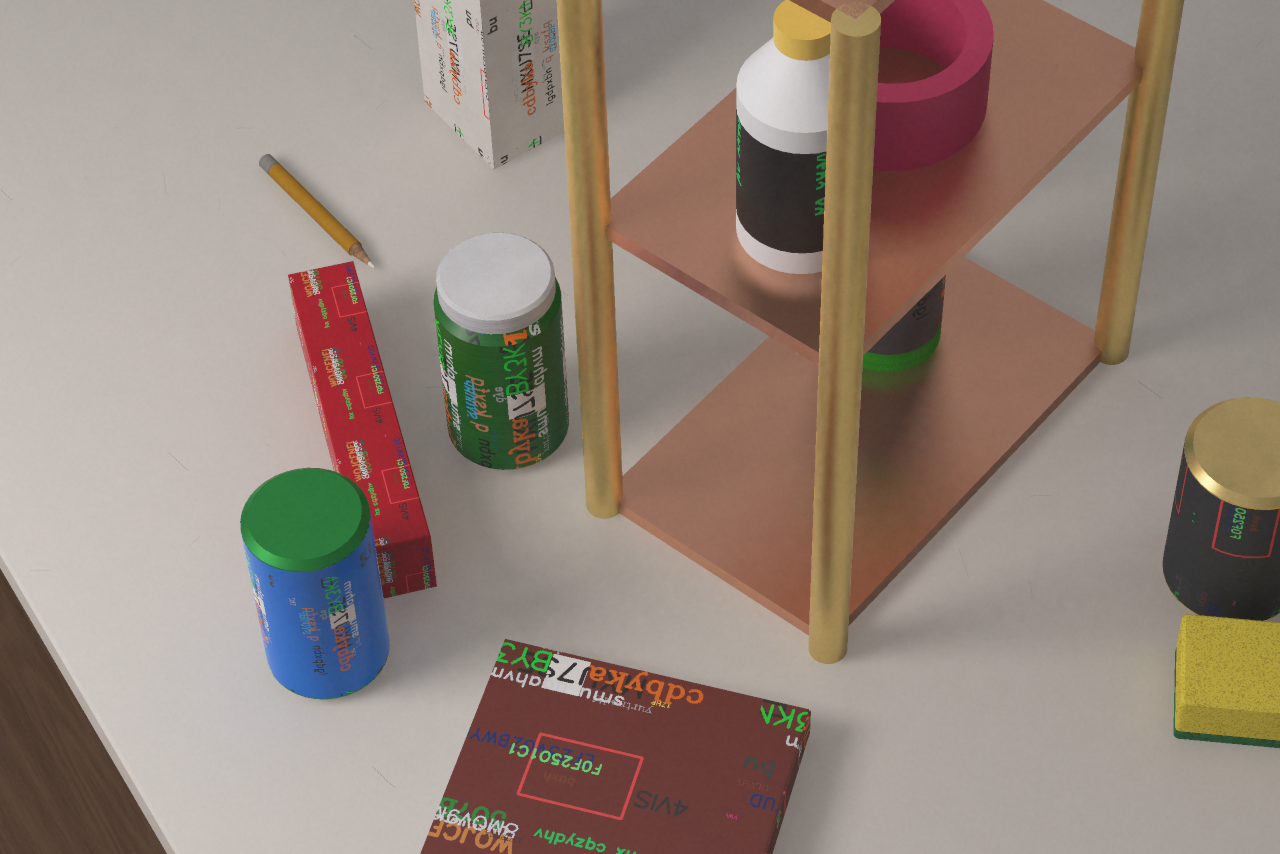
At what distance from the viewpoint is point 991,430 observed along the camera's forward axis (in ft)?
5.584

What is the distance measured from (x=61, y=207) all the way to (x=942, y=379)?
54.6cm

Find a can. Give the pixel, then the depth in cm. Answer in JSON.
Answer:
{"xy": [316, 582], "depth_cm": 152.4}

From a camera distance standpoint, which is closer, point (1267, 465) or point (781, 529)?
point (1267, 465)

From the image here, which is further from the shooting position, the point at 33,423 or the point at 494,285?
the point at 33,423

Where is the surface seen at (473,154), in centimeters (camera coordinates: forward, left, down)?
(186.1, 10.2, -16.7)

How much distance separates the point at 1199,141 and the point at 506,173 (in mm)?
424

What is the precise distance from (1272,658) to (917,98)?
350 mm

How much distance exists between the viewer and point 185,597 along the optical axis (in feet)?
5.422

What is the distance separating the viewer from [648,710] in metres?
1.573

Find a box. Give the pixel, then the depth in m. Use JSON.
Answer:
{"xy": [362, 420], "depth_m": 1.669}

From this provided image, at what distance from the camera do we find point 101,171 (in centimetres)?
185.9

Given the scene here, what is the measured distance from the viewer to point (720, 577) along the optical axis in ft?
5.420

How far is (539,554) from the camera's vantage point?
1.666 m

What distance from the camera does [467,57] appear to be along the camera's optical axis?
1.800 m

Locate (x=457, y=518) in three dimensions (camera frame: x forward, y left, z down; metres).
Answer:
(1.683, 0.101, 0.051)

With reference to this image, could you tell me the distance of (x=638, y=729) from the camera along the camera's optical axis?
61.66 inches

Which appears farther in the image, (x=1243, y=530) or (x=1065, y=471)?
(x=1065, y=471)

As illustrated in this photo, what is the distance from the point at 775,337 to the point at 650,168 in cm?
12.3
